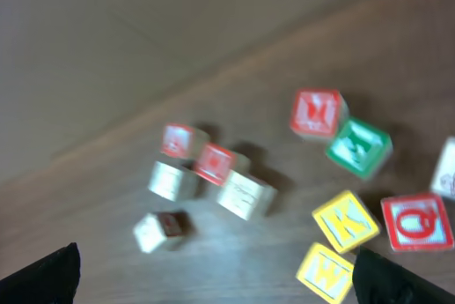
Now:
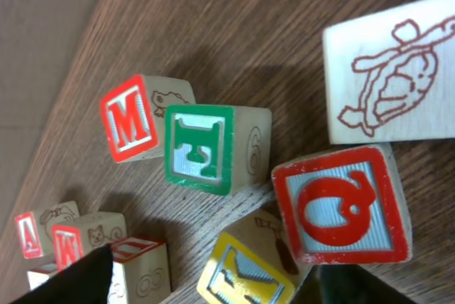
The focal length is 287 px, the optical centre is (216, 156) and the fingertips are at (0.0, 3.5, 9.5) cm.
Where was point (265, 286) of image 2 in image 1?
[358, 226]
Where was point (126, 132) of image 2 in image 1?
[308, 115]
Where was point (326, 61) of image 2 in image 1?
[445, 151]
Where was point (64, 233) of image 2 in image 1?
[219, 152]
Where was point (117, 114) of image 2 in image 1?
[308, 103]
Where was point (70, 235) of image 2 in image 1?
[226, 156]
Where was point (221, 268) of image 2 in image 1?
[335, 208]
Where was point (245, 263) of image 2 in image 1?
[353, 211]
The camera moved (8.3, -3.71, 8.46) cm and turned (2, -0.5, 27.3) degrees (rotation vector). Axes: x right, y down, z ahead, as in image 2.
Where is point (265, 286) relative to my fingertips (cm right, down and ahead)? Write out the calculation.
Same point in image 1: (358, 226)
Lens distortion: small
With the camera's turn undone = (358, 226) rotated by (-2, 0.5, -27.3) degrees = (381, 162)
Shift in y = 162 - 286 = -124 px
Pixels from centre = 162 - 156 = 6 px
Depth = (focal length * move down - pixels from centre * move ahead) / shift = (287 * (-3.71) - 6 * 8.46) / (-124) = (-1064.77 - 50.76) / (-124) = -1115.53 / (-124) = 9.0 cm
Right of the camera = (x - centre x) * depth / focal length = (265 - 216) * 9.0 / 287 = 1.5 cm
Down from the camera = (y - centre y) * depth / focal length = (286 - 156) * 9.0 / 287 = 4.1 cm
From the fingertips = (right, down, depth) - fingertips = (1.5, 4.1, 9.0) - (0.0, 3.5, 9.5) = (1.5, 0.6, -0.5) cm
Between the fingers? yes
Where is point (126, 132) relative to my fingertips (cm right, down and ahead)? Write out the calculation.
Same point in image 1: (308, 115)
Lens distortion: small
With the camera's turn undone = (308, 115) rotated by (-2, 0.5, -27.3) degrees = (283, 87)
Shift in x = 283 - 126 = 157 px
Pixels from centre = 283 - 216 = 67 px
Depth = (focal length * move right - pixels from centre * move ahead) / shift = (287 * 8.3 - 67 * 8.46) / 157 = (2382.1 - 566.82) / 157 = 1815.28 / 157 = 11.6 cm
Right of the camera = (x - centre x) * depth / focal length = (126 - 216) * 11.6 / 287 = -3.6 cm
Down from the camera = (y - centre y) * depth / focal length = (132 - 156) * 11.6 / 287 = -1.0 cm
From the fingertips = (right, down, depth) - fingertips = (-3.6, -1.0, 11.6) - (0.0, 3.5, 9.5) = (-3.6, -4.5, 2.1) cm
Between the fingers? no
